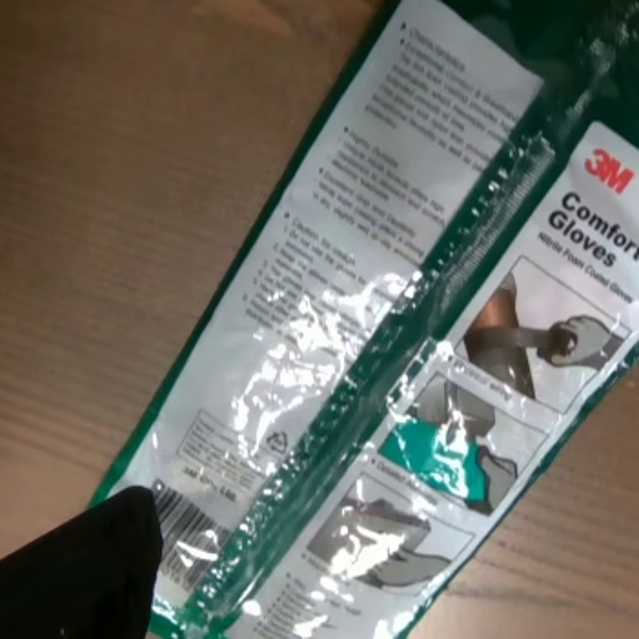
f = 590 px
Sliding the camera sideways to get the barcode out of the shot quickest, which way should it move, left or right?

Right

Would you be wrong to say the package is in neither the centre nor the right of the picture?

Yes

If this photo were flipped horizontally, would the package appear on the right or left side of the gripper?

Left

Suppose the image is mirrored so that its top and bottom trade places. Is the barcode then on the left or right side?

Left

